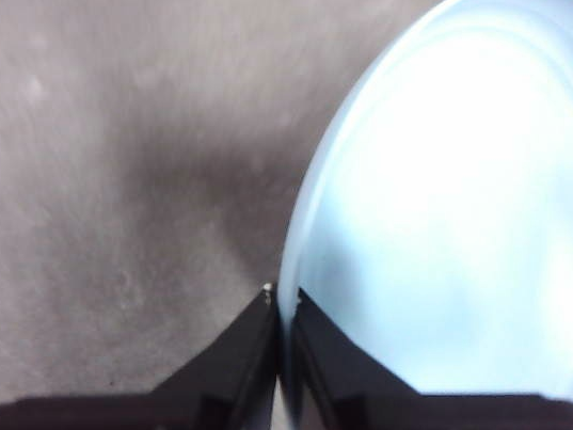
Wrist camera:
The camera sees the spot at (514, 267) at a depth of 197 mm.
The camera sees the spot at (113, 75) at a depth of 317 mm.
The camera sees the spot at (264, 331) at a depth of 102 mm.
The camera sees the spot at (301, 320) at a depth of 107 mm.
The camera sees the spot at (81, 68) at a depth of 317 mm.
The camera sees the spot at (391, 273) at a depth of 164 mm.
